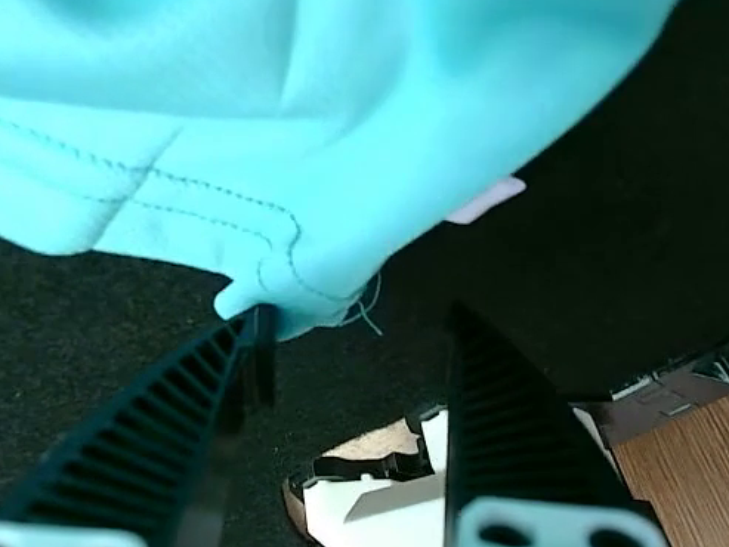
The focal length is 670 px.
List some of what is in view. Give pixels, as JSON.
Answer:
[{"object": "small white tag", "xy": [484, 200]}]

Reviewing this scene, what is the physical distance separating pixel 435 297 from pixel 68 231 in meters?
0.088

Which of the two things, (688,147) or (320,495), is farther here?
(320,495)

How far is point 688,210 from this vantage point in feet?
0.510

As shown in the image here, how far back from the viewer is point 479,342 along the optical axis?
0.117 metres

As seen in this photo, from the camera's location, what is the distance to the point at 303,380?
0.192m

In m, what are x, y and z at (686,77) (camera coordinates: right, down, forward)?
(0.059, -0.036, 0.126)

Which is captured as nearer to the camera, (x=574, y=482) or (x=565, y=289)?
(x=574, y=482)

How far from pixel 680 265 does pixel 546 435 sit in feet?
0.312

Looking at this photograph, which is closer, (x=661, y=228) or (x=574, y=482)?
(x=574, y=482)

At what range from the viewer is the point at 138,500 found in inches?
3.35

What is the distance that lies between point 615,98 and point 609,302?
0.069 meters

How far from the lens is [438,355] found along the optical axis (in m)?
0.191

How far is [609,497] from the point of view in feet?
0.285

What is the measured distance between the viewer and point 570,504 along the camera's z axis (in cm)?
8.5

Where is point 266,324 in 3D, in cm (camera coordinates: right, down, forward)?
(-1.9, 1.0, 12.8)

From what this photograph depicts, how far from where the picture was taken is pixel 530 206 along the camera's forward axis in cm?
14.7

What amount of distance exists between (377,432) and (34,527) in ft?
0.506
